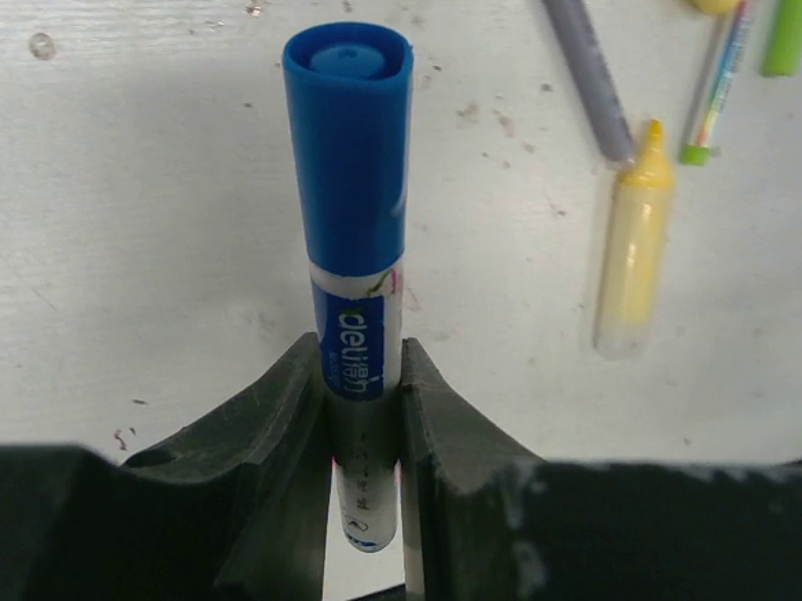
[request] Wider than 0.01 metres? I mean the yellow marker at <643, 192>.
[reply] Yes
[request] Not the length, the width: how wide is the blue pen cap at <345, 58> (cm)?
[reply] 1.3 centimetres
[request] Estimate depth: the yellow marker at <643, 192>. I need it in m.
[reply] 0.239 metres
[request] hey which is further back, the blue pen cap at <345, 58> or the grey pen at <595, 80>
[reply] The grey pen
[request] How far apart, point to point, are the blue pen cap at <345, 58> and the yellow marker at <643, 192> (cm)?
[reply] 20.2 centimetres
